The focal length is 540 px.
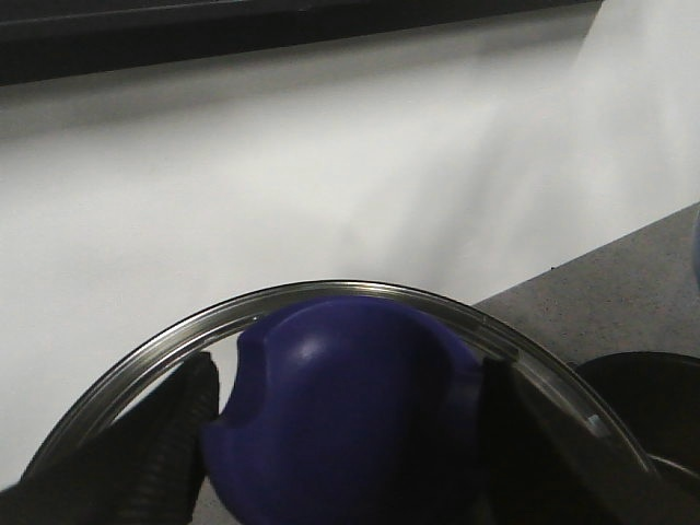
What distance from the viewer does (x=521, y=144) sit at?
46.2 centimetres

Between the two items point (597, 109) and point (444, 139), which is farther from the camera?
point (597, 109)

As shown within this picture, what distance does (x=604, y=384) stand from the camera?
35.7cm

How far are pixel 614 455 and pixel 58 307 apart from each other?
0.306 m

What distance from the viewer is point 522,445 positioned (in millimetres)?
89

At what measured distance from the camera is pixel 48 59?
193 mm

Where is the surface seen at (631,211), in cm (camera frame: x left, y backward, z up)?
(-33.0, -64.0, 3.4)

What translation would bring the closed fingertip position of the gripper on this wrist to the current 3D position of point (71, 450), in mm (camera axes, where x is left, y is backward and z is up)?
(82, -44, -29)

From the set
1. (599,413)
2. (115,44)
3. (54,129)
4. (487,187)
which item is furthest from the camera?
(487,187)

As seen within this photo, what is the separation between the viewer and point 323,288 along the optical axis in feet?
0.689

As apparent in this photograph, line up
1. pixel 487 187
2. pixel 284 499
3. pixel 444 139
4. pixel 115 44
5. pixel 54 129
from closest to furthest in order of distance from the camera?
pixel 284 499 < pixel 115 44 < pixel 54 129 < pixel 444 139 < pixel 487 187

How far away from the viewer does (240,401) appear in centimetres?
11.6

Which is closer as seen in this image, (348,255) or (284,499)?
(284,499)

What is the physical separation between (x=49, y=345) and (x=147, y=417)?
0.276 m

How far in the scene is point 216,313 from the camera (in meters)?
0.195

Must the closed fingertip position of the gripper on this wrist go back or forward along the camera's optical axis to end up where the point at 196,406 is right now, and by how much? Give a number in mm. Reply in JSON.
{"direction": "back", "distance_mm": 19}

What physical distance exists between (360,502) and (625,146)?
54.7 cm

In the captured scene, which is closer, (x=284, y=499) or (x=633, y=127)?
(x=284, y=499)

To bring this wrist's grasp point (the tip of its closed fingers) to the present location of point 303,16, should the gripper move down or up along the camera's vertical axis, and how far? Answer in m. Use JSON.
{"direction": "up", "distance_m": 0.130}

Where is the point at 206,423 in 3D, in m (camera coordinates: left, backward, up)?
(0.027, -0.103, -0.035)

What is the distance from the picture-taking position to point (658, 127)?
57.3 cm

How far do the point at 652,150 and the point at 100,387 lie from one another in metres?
0.601

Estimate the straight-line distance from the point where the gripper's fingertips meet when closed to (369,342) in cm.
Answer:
1.8

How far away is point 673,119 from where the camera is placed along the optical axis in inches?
22.86

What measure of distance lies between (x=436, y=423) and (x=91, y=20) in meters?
0.177

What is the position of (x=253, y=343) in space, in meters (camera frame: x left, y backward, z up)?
(0.023, -0.126, -0.024)

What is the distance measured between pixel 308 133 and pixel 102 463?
0.284m
